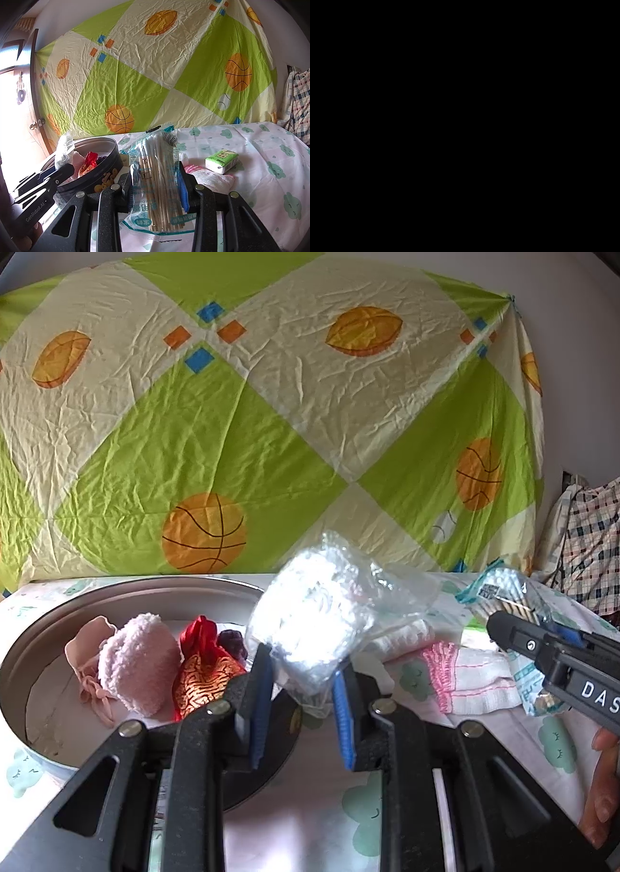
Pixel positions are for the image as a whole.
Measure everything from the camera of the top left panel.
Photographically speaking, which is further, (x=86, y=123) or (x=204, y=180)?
(x=86, y=123)

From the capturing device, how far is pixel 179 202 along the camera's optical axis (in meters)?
0.084

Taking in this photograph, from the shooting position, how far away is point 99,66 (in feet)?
1.372

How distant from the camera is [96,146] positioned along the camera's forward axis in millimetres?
400

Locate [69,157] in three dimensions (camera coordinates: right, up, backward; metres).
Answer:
(-0.116, -0.032, -0.126)

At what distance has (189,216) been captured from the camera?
80 millimetres

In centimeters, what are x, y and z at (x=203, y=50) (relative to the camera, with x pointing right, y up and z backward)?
(17.8, 31.0, -34.1)

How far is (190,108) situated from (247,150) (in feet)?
0.919

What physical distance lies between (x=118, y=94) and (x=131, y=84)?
0.073 m

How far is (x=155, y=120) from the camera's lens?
0.512 m

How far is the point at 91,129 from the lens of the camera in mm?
569

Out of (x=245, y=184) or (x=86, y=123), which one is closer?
(x=245, y=184)

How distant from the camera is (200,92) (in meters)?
0.430

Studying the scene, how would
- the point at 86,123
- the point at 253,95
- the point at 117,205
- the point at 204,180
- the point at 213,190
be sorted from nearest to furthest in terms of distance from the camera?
the point at 117,205 < the point at 213,190 < the point at 204,180 < the point at 253,95 < the point at 86,123

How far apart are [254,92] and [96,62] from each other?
0.703 metres

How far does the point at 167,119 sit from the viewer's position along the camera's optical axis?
1.650 feet

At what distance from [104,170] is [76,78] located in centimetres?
51.4

